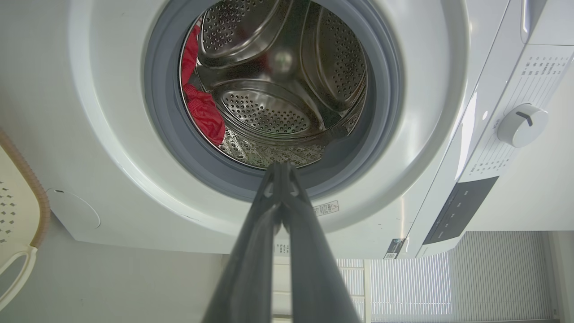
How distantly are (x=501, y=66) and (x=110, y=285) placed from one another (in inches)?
37.77

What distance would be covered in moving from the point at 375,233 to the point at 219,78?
0.59 m

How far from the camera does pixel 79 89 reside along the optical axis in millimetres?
283

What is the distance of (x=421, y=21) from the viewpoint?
0.24 m

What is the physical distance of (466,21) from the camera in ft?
0.74

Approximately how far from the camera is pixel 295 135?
30.09 inches

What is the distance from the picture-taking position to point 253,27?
0.59 meters

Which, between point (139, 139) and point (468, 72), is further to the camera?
point (139, 139)

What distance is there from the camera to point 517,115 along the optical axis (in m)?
0.28

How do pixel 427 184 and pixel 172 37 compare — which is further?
pixel 427 184

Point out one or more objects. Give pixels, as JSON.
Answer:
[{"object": "pale ribbed panel", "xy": [403, 287]}]

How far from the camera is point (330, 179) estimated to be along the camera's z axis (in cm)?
36.6

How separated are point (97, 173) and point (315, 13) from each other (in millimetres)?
579

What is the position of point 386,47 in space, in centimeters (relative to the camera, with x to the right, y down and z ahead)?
(11.6, -12.6, 25.4)

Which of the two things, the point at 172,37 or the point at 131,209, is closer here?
the point at 172,37

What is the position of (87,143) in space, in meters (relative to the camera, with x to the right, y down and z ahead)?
(-0.301, -0.019, 0.326)

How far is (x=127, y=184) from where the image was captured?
36.6 cm

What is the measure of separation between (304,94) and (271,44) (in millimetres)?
170
